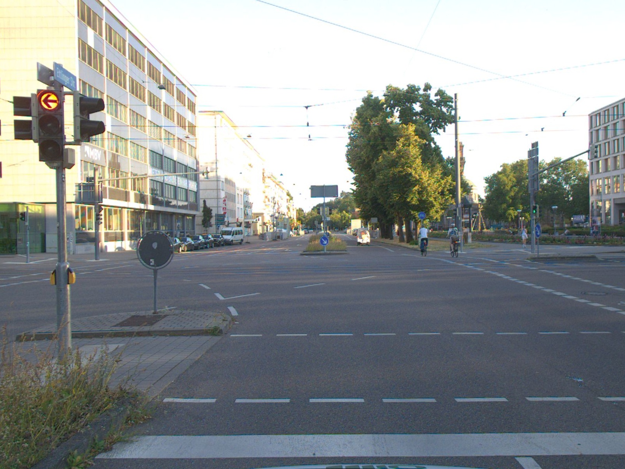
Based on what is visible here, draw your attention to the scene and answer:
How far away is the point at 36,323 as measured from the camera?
12078 mm

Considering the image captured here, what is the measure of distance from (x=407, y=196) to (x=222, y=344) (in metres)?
49.6

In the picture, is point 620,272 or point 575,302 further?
point 620,272

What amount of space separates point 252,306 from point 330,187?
33.2 metres

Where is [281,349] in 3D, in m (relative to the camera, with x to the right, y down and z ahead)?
(-0.42, 1.50, 8.69)

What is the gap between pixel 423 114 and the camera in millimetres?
66456

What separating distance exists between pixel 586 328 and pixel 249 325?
555 cm

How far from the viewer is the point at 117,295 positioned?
16742 mm

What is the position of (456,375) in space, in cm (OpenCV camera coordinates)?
(160, 149, 693)

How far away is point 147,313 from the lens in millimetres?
11846

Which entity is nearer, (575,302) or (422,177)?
(575,302)

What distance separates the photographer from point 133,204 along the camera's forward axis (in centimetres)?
6748

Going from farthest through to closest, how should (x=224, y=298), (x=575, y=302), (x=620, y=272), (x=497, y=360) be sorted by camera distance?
(x=620, y=272) > (x=224, y=298) > (x=575, y=302) > (x=497, y=360)

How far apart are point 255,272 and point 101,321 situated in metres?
13.3

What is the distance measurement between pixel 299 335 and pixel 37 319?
599 centimetres

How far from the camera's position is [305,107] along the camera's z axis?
69.7 feet

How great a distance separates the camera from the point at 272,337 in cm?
961

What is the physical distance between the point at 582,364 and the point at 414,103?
61.8 metres

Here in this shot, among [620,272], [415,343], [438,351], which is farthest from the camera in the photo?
[620,272]

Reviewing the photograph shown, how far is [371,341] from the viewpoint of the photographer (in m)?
9.22

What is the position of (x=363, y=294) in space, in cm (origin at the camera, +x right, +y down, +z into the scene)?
(127, 142, 1555)

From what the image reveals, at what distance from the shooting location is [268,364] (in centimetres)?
774

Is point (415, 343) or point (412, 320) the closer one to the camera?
point (415, 343)
